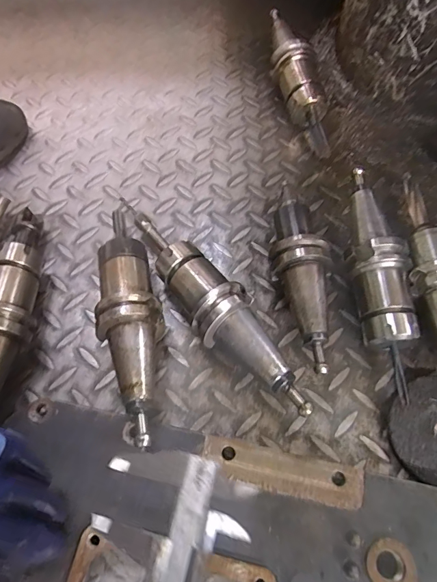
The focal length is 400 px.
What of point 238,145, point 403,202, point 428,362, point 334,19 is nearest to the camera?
point 428,362

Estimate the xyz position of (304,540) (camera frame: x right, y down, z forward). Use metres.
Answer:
(0.064, 0.187, 0.299)

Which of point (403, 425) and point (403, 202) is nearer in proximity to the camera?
point (403, 425)

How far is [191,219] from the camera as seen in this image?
462 mm

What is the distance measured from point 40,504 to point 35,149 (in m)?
0.432

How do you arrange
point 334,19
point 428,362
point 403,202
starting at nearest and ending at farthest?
1. point 428,362
2. point 403,202
3. point 334,19

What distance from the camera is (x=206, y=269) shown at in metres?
0.382

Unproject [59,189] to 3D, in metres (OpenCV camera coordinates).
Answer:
(-0.191, -0.122, 0.484)

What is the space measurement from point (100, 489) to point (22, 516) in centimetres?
7.0

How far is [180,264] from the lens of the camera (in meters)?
0.390

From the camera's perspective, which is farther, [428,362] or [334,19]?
[334,19]

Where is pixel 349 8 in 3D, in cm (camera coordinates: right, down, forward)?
(16.8, -36.5, 52.3)

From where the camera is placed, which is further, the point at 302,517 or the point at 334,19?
the point at 334,19

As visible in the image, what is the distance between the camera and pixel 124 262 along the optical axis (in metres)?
0.378

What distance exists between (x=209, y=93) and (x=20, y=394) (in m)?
0.456

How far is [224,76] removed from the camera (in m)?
0.584

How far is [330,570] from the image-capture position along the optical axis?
289mm

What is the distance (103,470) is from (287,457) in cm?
15.0

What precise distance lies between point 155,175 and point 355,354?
309 mm

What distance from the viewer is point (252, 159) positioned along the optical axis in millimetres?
502

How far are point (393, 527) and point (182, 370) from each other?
0.211m

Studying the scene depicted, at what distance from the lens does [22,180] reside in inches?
19.46

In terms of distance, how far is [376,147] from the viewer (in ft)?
1.678
